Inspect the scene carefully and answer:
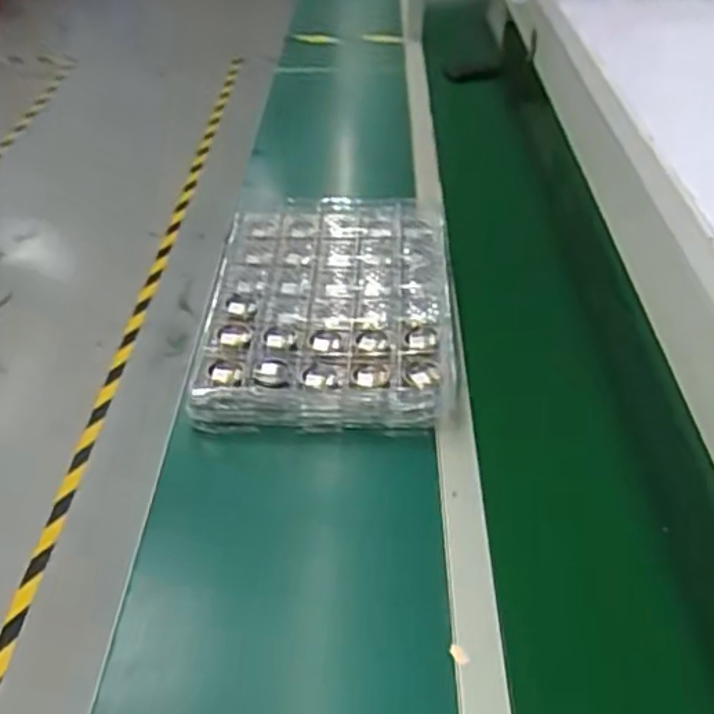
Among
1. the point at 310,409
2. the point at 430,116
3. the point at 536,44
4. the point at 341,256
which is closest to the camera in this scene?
the point at 536,44

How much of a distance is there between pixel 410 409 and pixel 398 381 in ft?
0.141

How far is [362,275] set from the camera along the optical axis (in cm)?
103.5

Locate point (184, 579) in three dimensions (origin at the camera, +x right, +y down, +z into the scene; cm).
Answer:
(-24.1, 31.0, 105.2)

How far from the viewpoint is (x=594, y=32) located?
605mm

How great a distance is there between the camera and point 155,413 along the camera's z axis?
84.70 inches

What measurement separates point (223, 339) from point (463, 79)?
1044 millimetres

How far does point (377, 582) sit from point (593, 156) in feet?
1.980

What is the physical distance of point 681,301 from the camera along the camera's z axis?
68.4 cm

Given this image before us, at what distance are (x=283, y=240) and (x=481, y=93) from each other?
85.2 cm

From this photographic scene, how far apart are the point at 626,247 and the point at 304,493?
47.0 cm

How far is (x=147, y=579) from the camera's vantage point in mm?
1068

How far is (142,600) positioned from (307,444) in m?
0.413

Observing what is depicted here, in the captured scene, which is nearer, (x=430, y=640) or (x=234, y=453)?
(x=234, y=453)

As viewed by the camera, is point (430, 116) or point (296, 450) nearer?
point (296, 450)

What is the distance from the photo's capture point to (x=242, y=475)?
3.037 ft

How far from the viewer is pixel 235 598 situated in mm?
1045

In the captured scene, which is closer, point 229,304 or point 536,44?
point 536,44

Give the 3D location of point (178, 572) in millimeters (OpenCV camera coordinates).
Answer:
(-249, 300, 1051)

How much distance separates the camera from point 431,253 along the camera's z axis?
1073mm

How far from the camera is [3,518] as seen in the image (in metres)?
2.171

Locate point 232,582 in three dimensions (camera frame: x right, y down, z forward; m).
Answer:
(-0.171, 0.308, 1.036)

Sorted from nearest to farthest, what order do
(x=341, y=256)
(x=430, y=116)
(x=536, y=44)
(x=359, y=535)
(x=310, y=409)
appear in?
1. (x=536, y=44)
2. (x=310, y=409)
3. (x=359, y=535)
4. (x=341, y=256)
5. (x=430, y=116)
